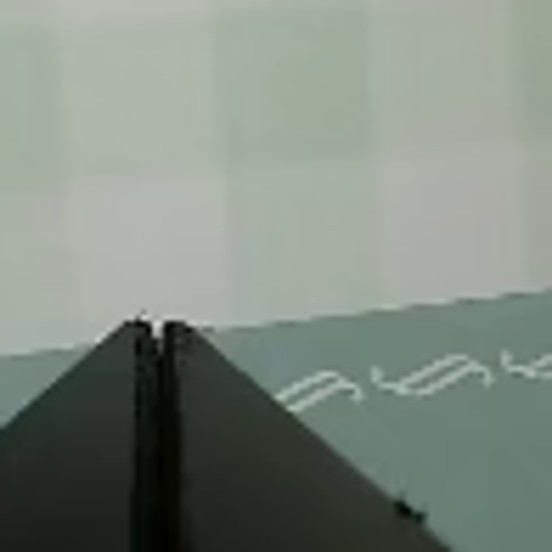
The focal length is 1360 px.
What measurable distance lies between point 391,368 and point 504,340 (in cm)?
3.1

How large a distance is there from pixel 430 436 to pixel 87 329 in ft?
0.304

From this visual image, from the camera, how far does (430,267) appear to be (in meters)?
0.348

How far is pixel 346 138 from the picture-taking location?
0.339 meters

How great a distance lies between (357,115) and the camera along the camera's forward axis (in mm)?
339

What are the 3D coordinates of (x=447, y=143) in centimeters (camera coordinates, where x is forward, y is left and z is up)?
(34.5, -4.3, 3.4)

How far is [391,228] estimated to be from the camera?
1.129ft

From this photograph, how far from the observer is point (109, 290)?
1.077 ft

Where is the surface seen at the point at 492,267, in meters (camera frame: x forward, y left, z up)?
(0.352, -0.055, 0.002)

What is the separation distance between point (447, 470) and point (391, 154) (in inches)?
3.24

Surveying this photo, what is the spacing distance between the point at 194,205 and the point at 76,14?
2.15 inches

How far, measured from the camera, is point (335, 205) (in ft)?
1.115

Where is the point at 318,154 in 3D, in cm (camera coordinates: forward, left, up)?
(33.7, -1.0, 3.0)

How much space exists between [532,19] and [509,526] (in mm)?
131

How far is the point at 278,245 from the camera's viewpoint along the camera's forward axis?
33.7 centimetres

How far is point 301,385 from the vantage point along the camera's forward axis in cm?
34.3

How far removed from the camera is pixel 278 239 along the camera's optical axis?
33.7 cm

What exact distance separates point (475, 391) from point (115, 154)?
11.1cm
